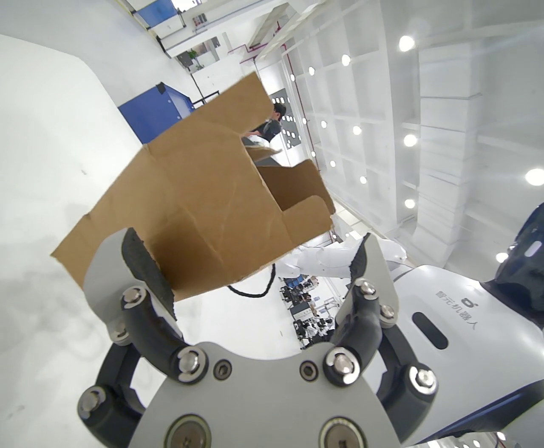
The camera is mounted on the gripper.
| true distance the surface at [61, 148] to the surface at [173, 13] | 6.511 m |
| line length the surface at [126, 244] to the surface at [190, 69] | 7.567 m |
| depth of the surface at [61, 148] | 0.292 m |
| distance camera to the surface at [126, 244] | 0.089 m |
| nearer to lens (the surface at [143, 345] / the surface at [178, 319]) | the surface at [143, 345] |
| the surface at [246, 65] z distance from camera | 5.995 m |
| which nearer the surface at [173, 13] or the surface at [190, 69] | the surface at [173, 13] |
